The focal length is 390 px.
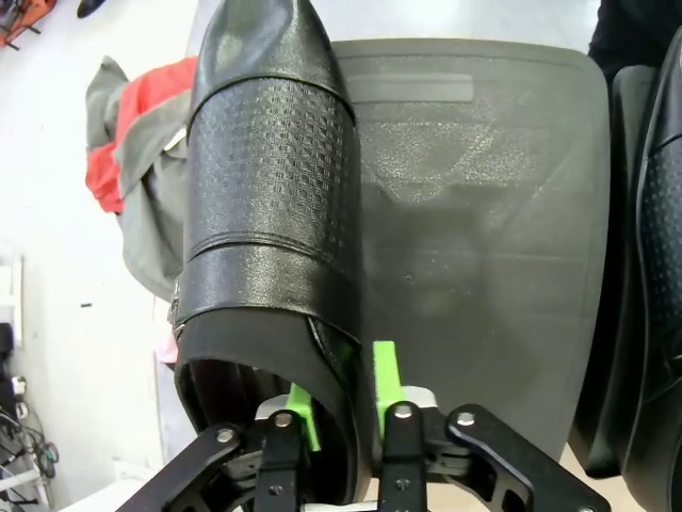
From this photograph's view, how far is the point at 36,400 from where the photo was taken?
157.1cm

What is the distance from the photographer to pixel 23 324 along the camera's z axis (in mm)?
1616

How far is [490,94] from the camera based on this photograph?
17.0cm

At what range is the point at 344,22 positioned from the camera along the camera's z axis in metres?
1.251

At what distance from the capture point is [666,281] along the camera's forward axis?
132 millimetres

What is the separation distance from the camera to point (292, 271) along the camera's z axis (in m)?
0.125

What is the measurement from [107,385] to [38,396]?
0.669 metres

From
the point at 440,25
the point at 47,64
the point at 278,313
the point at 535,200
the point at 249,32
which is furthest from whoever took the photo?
the point at 47,64

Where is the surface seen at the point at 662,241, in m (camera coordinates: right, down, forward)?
(0.148, -0.010, 0.136)

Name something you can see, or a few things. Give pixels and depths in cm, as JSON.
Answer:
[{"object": "stand", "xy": [480, 212], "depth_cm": 18.4}]

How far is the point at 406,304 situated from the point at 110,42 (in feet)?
7.368

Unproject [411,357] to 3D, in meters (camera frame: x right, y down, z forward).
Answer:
(0.038, 0.053, 0.208)

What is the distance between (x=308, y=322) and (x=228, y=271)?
31 mm

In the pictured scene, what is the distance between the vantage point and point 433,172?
18.6cm

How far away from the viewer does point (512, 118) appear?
0.170 meters

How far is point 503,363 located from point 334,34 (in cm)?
139.4

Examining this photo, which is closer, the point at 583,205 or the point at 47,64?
the point at 583,205

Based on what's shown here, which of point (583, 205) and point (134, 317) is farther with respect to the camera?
point (134, 317)
